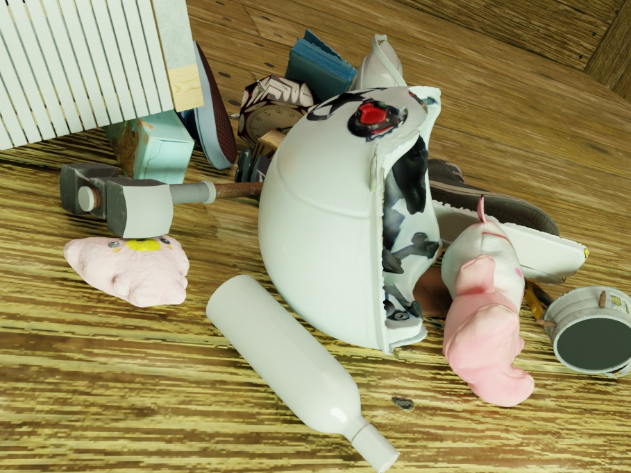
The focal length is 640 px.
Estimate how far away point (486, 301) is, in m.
0.617
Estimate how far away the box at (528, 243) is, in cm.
78.6
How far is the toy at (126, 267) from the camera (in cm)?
53.3
